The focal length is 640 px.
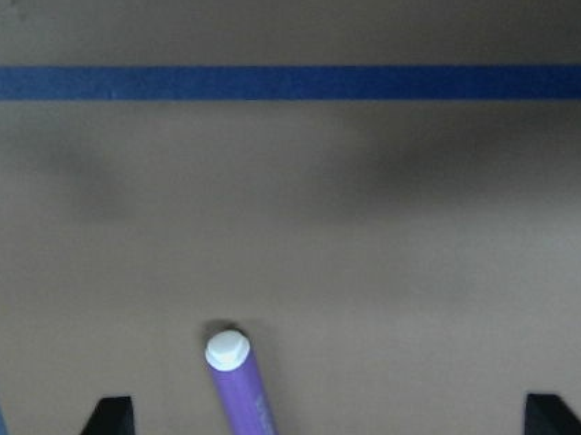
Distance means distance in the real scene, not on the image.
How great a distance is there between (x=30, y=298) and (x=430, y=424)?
0.151 meters

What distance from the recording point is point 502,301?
213 millimetres

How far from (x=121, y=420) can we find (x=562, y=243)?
5.56 inches

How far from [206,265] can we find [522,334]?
11.0cm

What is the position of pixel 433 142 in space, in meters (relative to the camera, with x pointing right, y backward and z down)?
(0.041, -0.183, -0.022)

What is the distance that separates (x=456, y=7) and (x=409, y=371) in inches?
5.05

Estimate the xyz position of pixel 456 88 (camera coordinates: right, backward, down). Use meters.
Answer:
(0.046, -0.175, -0.036)

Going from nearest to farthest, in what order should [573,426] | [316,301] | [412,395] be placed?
[573,426], [316,301], [412,395]

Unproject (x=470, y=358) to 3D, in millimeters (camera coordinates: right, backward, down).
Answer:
(63, -227, 49)

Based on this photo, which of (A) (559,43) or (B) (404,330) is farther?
(B) (404,330)

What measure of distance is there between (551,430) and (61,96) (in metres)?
0.147

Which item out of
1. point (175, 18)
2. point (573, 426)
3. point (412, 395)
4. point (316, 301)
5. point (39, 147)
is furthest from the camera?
point (412, 395)

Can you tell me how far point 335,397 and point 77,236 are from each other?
0.358ft

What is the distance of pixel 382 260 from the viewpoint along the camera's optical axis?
0.673 ft

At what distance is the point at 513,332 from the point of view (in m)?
0.220

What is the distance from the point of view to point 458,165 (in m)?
0.187

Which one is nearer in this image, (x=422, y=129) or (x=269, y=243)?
(x=422, y=129)

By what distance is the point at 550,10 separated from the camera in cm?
16.3

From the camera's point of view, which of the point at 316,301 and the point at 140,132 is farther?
the point at 316,301

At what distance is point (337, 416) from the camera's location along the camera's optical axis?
0.243 meters

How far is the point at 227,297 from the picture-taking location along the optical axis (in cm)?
21.4

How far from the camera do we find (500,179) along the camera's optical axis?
0.189 metres

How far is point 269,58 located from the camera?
0.558 feet
